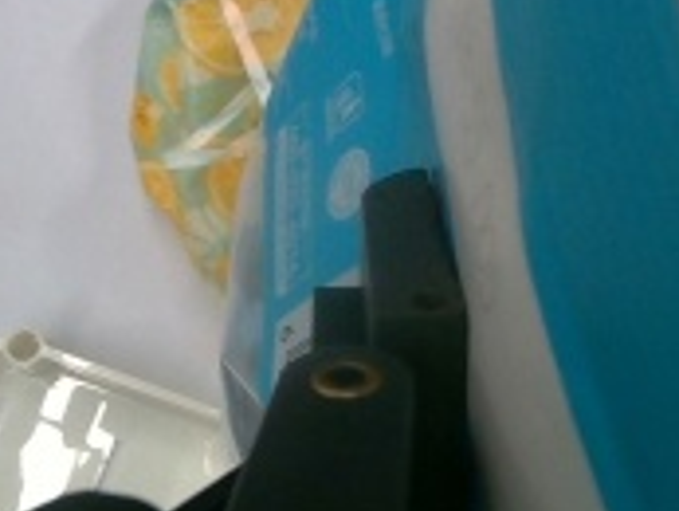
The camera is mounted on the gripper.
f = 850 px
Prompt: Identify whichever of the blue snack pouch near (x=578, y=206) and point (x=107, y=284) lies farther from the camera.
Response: point (x=107, y=284)

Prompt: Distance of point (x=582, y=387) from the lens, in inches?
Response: 2.8 inches

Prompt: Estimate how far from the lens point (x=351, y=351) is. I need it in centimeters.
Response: 7.7 centimeters

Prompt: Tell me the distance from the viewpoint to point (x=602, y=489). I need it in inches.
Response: 2.6 inches

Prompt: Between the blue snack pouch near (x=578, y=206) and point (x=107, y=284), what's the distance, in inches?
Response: 14.3 inches

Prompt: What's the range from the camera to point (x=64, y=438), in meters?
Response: 0.389 meters

